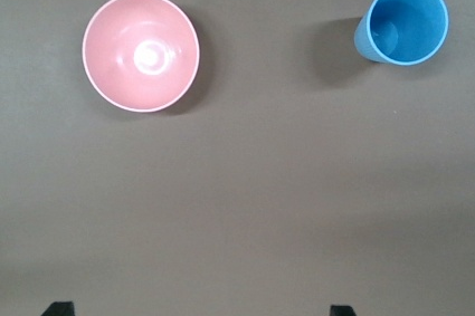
In the camera picture, the vertical way to aim at the pink bowl at (x=141, y=48) is up.
Measured sideways from the fingers, the position of the pink bowl at (x=141, y=48) is 0.102 m left.
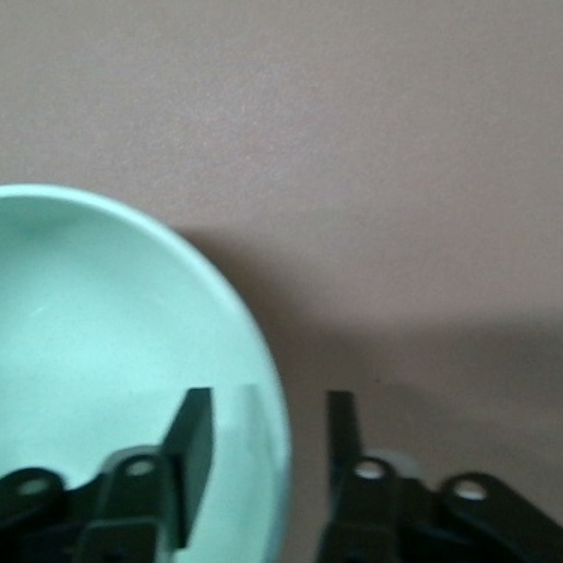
In the camera picture, the vertical way to aim at the green bowl at (x=21, y=326) is up.
Measured sideways from the fingers, the position of the green bowl at (x=21, y=326) is 0.084 m left.
